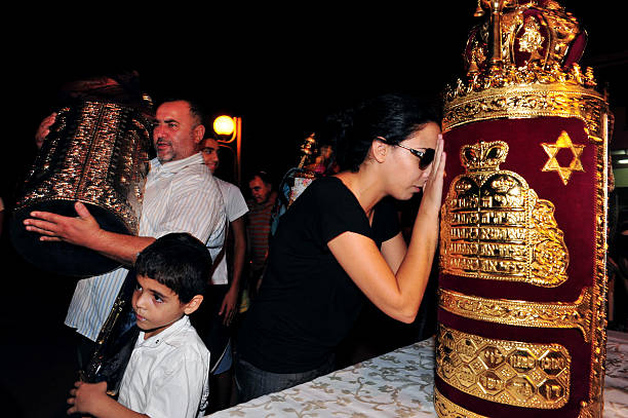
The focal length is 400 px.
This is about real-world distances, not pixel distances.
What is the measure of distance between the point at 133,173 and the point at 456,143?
83cm

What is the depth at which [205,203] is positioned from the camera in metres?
1.58

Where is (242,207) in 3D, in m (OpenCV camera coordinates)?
(-0.59, -0.01, 3.31)

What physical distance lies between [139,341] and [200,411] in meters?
0.28

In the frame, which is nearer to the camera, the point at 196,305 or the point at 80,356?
the point at 196,305

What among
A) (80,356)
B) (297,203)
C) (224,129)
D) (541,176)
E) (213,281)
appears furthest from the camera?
(224,129)

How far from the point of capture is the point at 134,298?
116 cm

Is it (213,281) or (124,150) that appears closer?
(124,150)

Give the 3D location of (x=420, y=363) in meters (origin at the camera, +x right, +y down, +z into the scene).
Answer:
(0.28, 0.41, 1.07)

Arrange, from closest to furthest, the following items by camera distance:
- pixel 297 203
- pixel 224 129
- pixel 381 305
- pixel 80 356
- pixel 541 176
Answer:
pixel 541 176 → pixel 381 305 → pixel 297 203 → pixel 80 356 → pixel 224 129

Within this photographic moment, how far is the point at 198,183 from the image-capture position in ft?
5.33

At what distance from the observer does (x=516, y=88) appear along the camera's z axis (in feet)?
2.08

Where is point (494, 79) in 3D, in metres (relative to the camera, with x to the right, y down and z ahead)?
(0.29, -0.21, 0.66)

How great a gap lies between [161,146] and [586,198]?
1643 mm

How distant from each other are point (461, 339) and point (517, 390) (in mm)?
108

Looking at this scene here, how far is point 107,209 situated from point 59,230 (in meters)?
0.17

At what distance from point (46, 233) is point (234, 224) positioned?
2.24 metres

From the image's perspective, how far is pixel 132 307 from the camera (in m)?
1.16

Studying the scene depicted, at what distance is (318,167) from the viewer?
2453mm

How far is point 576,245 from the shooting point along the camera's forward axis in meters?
0.63

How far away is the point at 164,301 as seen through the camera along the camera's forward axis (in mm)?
1143

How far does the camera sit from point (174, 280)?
115 cm

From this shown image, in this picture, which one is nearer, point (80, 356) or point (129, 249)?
point (129, 249)
